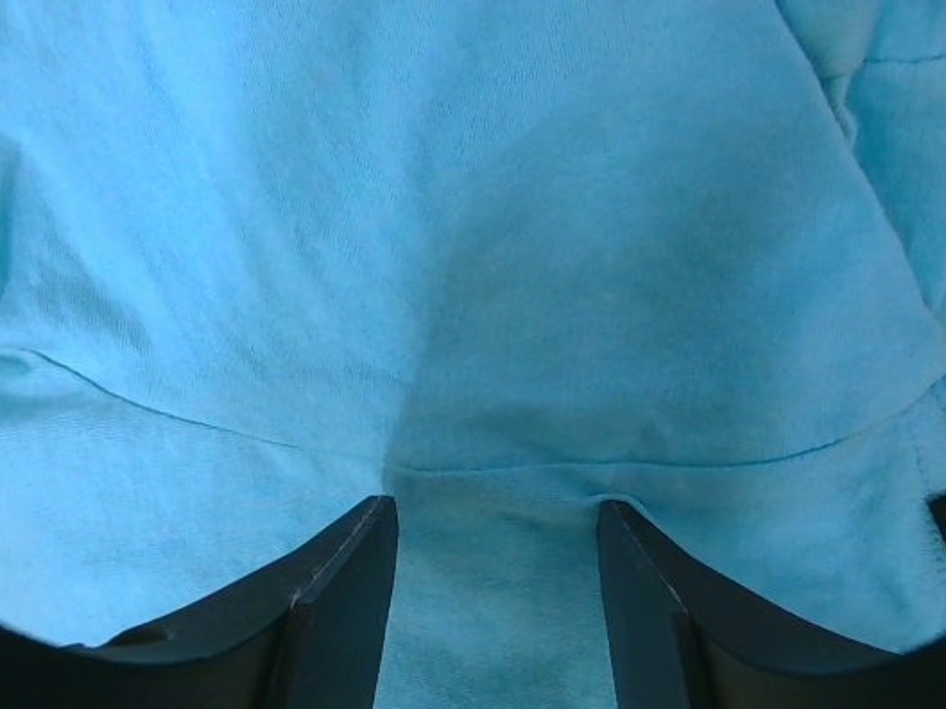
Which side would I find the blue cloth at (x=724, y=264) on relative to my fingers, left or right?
Right
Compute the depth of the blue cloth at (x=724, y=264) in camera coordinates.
13.7 cm
